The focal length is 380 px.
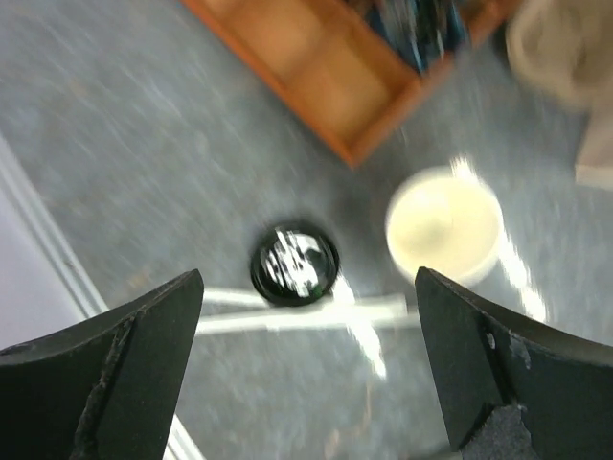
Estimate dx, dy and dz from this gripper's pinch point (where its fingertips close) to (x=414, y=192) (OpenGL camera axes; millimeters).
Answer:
(78, 48, -132)

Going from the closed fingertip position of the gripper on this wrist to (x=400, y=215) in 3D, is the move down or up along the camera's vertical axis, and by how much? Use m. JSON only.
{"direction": "up", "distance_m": 0.031}

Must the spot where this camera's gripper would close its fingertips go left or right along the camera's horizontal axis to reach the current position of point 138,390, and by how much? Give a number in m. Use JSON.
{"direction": "left", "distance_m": 0.043}

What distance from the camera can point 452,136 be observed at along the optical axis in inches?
14.29

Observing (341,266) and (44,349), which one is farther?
(341,266)

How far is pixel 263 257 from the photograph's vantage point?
1.220ft

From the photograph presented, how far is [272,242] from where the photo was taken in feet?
1.222

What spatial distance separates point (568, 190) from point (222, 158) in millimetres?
343

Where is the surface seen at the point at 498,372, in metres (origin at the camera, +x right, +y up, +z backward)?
(0.042, -0.032, -0.084)

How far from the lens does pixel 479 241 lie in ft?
0.980

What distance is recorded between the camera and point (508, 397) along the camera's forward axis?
0.080m

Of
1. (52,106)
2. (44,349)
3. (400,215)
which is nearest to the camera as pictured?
(44,349)

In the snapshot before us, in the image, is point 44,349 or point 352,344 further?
point 352,344

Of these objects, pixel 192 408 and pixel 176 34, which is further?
pixel 192 408

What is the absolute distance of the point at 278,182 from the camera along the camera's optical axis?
0.381 metres

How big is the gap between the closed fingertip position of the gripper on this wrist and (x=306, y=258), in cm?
22.6

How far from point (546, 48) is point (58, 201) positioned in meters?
0.507

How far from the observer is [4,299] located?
0.392 meters

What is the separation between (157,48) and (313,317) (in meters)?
0.315

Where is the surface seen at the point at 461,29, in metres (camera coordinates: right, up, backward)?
(0.116, 0.157, -0.289)

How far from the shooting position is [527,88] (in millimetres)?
352

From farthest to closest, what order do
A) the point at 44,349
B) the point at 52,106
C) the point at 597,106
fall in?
1. the point at 52,106
2. the point at 597,106
3. the point at 44,349

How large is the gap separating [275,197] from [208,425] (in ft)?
0.890

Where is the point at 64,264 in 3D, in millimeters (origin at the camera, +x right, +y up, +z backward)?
(-274, -36, -411)

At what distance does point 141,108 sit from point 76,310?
9.28 inches

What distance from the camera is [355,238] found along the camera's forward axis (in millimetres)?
383

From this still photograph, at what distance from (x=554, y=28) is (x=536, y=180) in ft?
0.446
